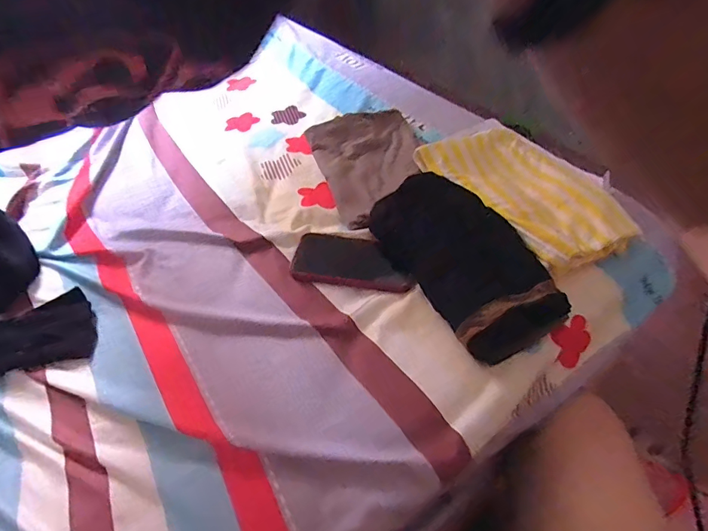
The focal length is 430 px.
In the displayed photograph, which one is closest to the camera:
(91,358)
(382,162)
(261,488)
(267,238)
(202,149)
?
(261,488)

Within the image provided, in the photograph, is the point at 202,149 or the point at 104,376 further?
the point at 202,149

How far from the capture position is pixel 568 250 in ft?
1.644

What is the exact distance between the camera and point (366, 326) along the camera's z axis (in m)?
0.523

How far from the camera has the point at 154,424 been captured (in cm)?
45.6

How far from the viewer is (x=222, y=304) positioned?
553 mm

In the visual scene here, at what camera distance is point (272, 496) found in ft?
1.336

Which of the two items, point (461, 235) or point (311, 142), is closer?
point (461, 235)

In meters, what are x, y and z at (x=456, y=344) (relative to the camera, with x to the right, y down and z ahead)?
(0.116, 0.089, 0.489)

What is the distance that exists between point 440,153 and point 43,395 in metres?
0.581

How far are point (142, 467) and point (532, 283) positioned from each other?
45.6cm

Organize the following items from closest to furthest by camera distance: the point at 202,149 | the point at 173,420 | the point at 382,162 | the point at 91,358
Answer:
the point at 173,420, the point at 91,358, the point at 382,162, the point at 202,149

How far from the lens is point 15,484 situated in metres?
0.424

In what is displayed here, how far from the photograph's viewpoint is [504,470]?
52.4 cm

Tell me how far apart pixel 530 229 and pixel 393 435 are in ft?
0.948

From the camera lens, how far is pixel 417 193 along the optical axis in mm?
593

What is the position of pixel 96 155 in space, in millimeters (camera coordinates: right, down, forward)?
(-441, -188, 742)

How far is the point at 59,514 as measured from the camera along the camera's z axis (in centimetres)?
40.3

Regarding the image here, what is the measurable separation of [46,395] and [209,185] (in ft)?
1.208

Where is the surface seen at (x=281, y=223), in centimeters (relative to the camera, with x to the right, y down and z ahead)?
(-10.6, -6.1, 63.1)

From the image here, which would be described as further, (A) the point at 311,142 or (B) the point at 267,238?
(A) the point at 311,142

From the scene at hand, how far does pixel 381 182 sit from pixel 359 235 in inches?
3.94

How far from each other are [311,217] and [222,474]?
350 millimetres
